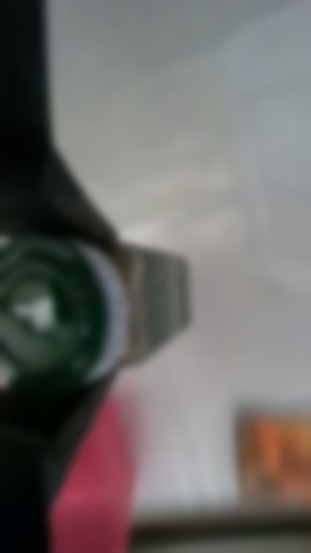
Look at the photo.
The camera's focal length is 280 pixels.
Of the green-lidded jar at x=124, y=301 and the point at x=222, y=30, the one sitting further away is the point at x=222, y=30.
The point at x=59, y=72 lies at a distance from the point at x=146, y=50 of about 0.093 metres.
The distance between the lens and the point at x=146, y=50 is 0.270 metres.
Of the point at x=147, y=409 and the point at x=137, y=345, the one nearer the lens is the point at x=137, y=345.
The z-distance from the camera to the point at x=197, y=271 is 0.279 metres.
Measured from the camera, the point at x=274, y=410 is 0.275 metres away.
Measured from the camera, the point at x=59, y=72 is 0.287 metres away.
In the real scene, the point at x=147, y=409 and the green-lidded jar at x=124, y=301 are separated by 0.255 metres, point to point.
